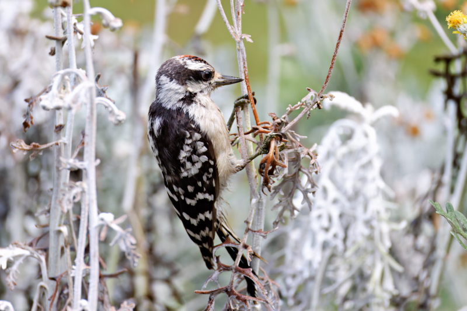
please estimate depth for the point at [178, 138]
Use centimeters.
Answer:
33.9
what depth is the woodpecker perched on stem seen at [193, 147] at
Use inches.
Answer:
13.3
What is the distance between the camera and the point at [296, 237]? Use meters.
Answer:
0.382
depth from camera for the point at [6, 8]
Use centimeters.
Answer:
45.4
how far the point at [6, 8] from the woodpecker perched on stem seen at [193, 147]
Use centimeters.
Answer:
21.8
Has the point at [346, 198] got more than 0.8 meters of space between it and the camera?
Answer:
no
